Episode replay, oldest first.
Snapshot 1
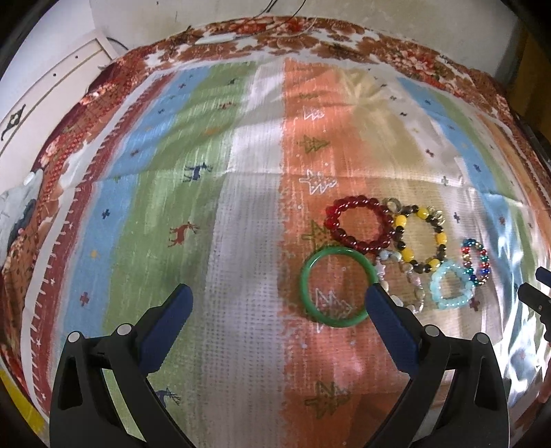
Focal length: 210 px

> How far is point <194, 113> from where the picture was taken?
30.3 cm
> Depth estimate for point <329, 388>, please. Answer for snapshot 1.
13.5 cm
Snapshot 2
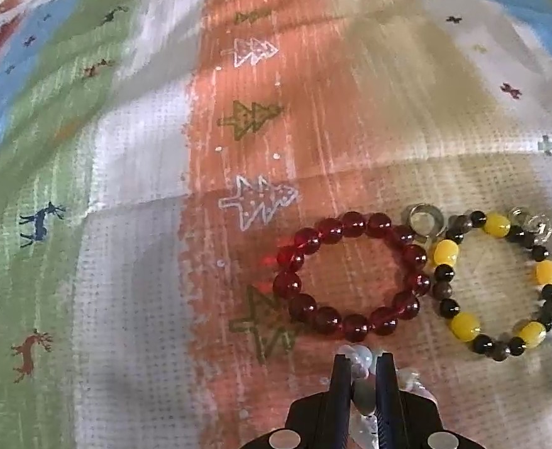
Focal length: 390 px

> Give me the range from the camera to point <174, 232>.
20.6 cm
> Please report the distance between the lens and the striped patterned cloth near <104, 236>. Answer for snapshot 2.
20.8 cm
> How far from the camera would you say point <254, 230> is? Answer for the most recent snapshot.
20.2 cm
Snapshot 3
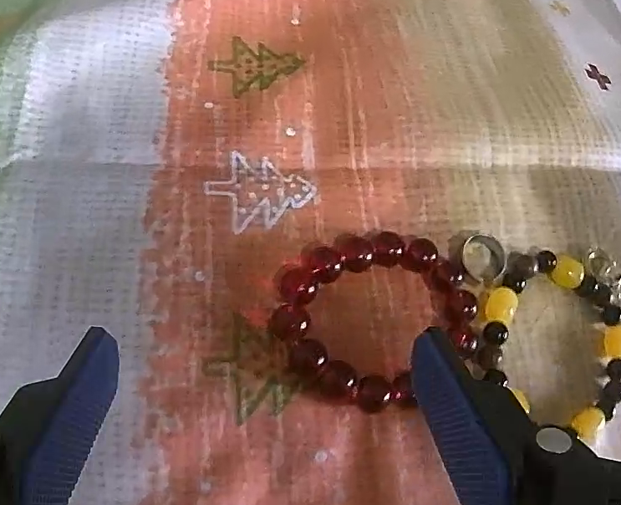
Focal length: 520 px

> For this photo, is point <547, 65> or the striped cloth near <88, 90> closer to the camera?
The striped cloth near <88, 90>
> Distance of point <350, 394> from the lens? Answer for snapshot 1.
13.2 cm
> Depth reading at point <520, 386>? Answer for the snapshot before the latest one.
14.4 cm
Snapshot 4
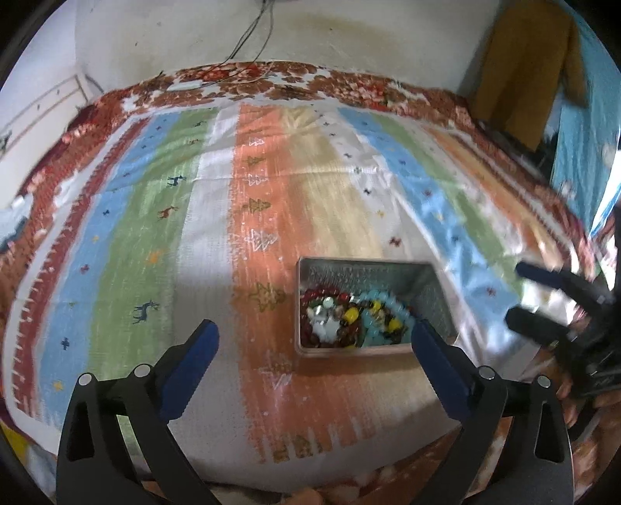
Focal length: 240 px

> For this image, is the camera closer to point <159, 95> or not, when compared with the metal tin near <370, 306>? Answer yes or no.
No
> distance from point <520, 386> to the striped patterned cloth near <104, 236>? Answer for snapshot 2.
23.4 cm
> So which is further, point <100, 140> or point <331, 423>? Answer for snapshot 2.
Point <100, 140>
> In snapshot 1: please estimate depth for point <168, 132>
28.1 cm
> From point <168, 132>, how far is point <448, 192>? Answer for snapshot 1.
43.2 cm
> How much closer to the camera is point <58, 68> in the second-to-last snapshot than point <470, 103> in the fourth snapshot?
67.5 cm
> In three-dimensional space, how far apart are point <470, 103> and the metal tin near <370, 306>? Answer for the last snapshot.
133.0 cm
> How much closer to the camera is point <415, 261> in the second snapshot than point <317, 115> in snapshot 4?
42.4 cm
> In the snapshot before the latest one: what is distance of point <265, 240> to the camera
19.1 cm
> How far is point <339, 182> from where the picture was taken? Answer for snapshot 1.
23.3 cm
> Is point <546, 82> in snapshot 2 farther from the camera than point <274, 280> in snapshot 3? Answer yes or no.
Yes
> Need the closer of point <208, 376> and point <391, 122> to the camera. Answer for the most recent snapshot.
Point <208, 376>
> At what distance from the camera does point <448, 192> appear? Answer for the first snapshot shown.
22.5 cm
